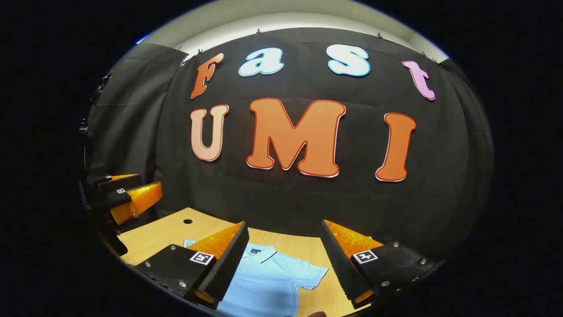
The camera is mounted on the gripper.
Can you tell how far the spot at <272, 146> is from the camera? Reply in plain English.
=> 20.0 inches from the camera.
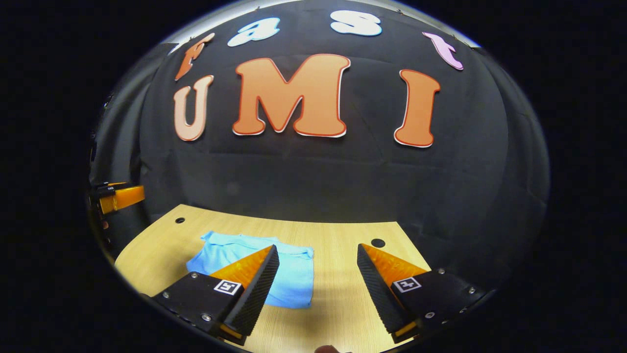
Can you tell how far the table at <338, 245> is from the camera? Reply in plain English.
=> 18.0 inches from the camera.
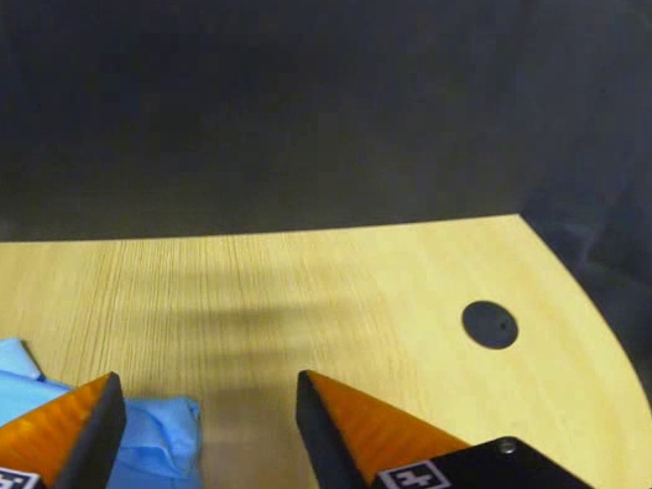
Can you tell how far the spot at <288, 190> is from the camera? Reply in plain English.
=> 11.3 inches from the camera.
